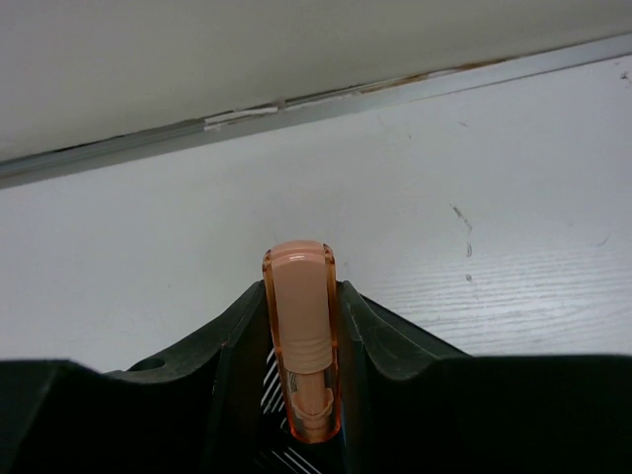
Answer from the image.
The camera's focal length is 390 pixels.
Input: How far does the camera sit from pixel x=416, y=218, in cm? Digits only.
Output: 31.0
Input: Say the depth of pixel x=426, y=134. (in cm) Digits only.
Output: 33.5
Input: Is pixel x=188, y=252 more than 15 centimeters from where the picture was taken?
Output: yes
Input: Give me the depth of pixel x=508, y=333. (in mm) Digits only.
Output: 264
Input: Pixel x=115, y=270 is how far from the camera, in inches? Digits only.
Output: 14.1
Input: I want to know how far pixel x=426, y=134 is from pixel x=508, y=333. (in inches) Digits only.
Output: 6.8
